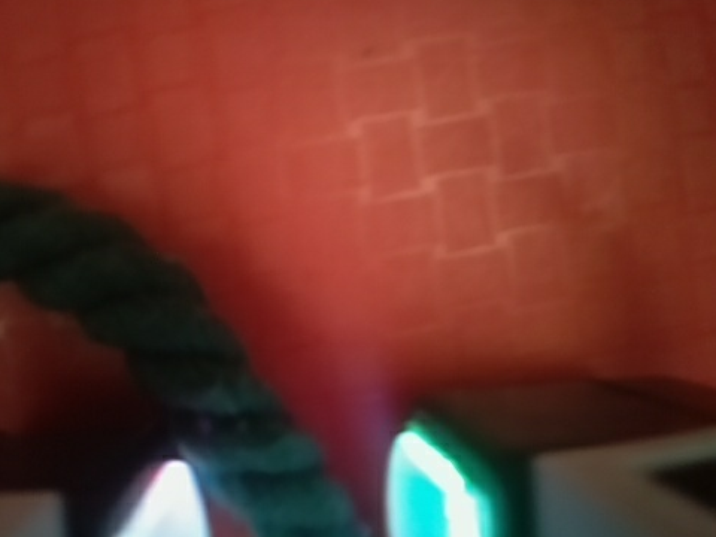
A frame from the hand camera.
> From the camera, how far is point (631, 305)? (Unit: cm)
From the lens, point (631, 305) is about 6.6 centimetres away.
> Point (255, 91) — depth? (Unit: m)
In this image, the depth of point (255, 91) is roughly 0.058 metres.
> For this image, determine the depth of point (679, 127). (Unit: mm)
In camera coordinates, point (679, 127) has a depth of 66 millimetres.
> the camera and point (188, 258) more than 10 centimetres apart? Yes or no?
No.
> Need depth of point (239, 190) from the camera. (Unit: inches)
Point (239, 190) is at a depth of 2.3 inches.
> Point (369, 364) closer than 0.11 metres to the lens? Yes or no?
Yes.
